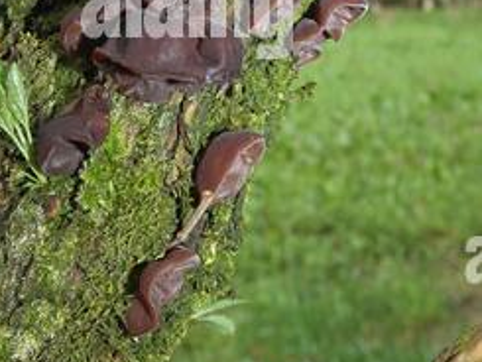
Check whether the distance from the camera to the leafy green sprout at <10, 113> is below 30 cm.
Answer:
No
Looking at this photo, what's the depth of the jelly ear fungus at <73, 134> (cm)? No need to be exact. Digits only.
Answer:
59
Does the gap between the lens and the point at <181, 185> exceed 100 cm?
Answer:
No
Estimate the camera's range to the point at <14, 242>. Report lengths in cm. No need to be exact. Digits only.
Answer:
60
Estimate depth: the point at <144, 28>. Report lengths in cm. No need to be exact. Digits only.
Answer:
57
What's the depth to the point at <197, 136> (cm)? No need to be exact. Digits only.
Answer:
61
How far is it from the jelly ear fungus at <73, 134> over to the leafy green sprout at <10, 113> (cm)? No need to be exact. Digits only.
Answer:
3
